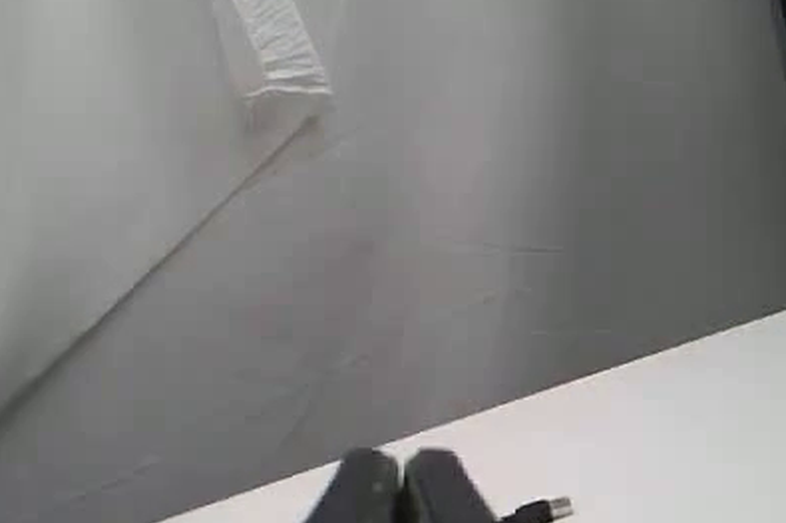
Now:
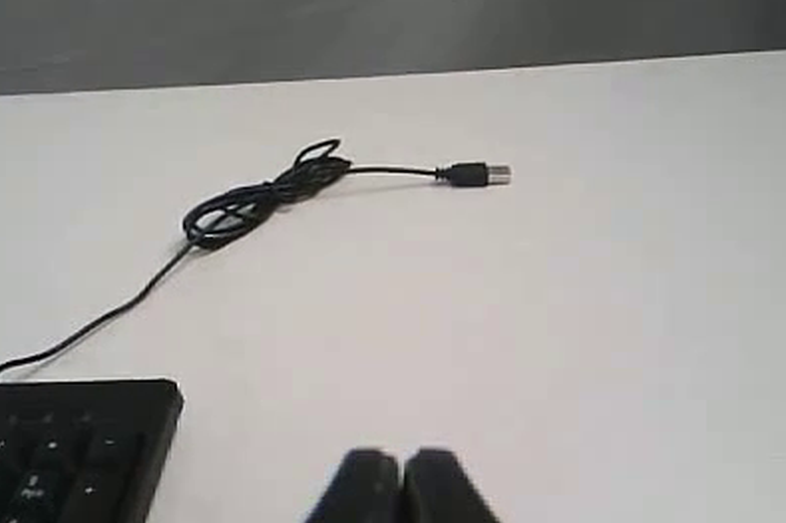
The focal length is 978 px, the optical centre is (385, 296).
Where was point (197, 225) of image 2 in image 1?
out of view
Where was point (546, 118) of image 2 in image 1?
[588, 433]
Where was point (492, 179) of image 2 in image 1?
[555, 514]
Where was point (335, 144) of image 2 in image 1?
hidden
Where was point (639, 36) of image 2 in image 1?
[657, 303]
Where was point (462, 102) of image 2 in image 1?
[508, 436]
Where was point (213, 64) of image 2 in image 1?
[277, 433]
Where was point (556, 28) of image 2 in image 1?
[578, 317]
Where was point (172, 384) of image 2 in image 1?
out of view
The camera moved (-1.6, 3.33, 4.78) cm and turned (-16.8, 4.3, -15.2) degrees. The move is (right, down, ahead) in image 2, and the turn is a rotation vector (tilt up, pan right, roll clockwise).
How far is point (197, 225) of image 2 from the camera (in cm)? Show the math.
In image 1: out of view, so can't triangulate
Depth ≈ 48.0 cm
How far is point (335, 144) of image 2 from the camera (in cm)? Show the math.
In image 1: hidden, so can't triangulate
Depth ≈ 54.8 cm
